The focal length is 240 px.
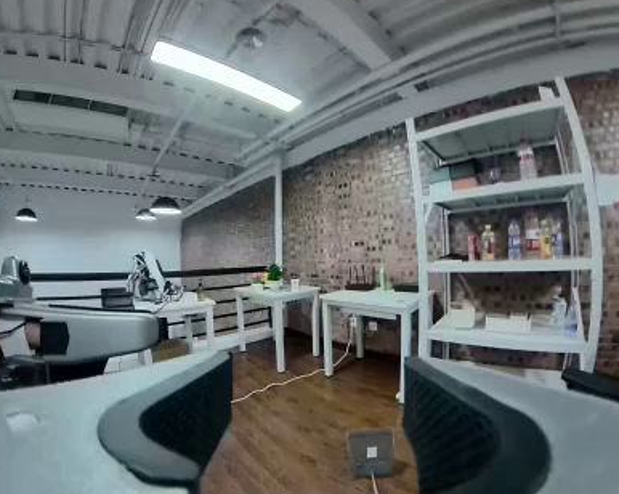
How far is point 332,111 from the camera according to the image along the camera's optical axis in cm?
224.8

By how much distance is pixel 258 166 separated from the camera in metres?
3.497

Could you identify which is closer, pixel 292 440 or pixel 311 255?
pixel 292 440

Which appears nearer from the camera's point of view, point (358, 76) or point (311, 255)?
point (358, 76)

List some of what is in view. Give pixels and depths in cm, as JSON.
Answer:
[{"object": "dustpan", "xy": [369, 449], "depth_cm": 97.0}]

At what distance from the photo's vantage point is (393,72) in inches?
68.20

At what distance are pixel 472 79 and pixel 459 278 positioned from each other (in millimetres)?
1730

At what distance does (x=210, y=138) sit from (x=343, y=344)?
326.9 centimetres

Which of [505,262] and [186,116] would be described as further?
[186,116]

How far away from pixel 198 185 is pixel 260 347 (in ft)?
13.968

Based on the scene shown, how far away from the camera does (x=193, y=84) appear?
2159mm

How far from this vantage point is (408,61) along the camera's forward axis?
1.491 m

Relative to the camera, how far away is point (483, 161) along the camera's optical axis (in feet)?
5.236

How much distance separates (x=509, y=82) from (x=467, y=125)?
3.118 feet

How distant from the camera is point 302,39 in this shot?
1.691m

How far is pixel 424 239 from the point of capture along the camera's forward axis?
4.476 ft

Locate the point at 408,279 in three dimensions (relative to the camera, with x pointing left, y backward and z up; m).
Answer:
(-0.890, -2.083, -0.304)

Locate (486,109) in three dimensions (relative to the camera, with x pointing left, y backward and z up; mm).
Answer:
(-1475, -1550, 1129)
